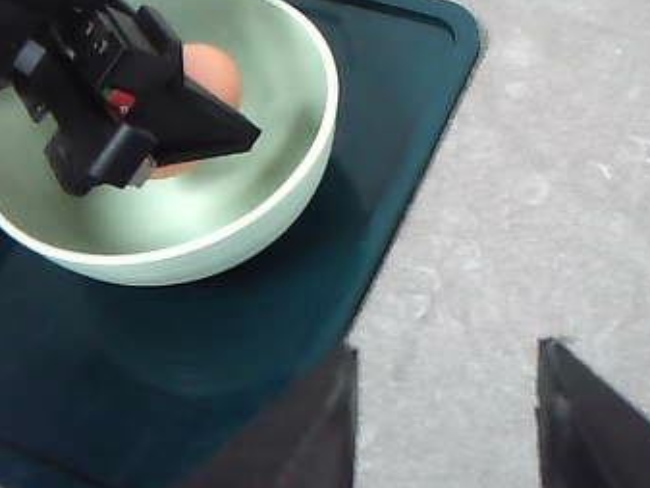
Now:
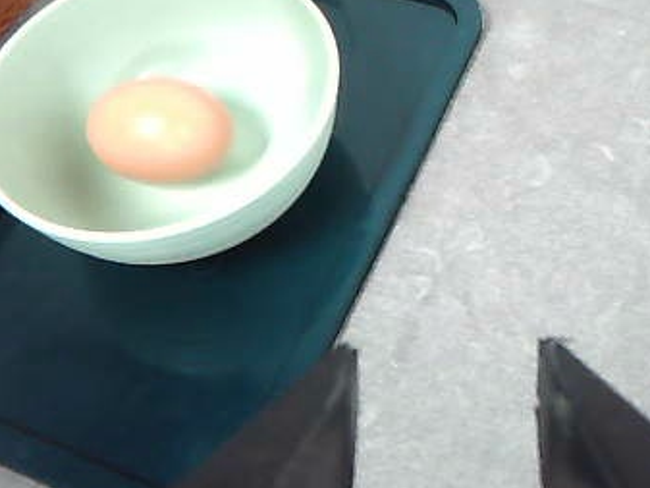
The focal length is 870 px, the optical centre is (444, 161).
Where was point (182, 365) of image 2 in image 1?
[180, 385]
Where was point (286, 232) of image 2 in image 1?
[285, 251]
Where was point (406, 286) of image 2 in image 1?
[404, 305]
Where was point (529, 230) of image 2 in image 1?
[527, 248]
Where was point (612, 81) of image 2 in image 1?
[609, 100]
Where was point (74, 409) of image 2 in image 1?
[72, 430]
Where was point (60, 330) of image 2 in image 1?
[59, 350]
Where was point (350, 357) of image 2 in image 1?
on the gripper
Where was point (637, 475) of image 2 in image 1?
on the gripper
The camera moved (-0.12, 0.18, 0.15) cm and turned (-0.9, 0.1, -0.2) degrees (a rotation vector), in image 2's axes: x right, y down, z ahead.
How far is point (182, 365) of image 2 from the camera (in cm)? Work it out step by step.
Same point in image 1: (180, 385)
Lens distortion: small
Without the rotation = (180, 385) rotated by (0.9, -0.1, 0.2) degrees = (179, 370)
Shift in y = 370 - 365 = 5 px, too small to triangulate
Estimated depth: about 32.3 cm
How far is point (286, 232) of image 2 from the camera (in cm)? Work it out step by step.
Same point in image 1: (285, 251)
Lens distortion: small
Without the rotation = (285, 251) rotated by (0.9, -0.1, 0.2) degrees = (283, 237)
Shift in y = 237 - 232 = 5 px, too small to triangulate
Estimated depth: about 35.4 cm
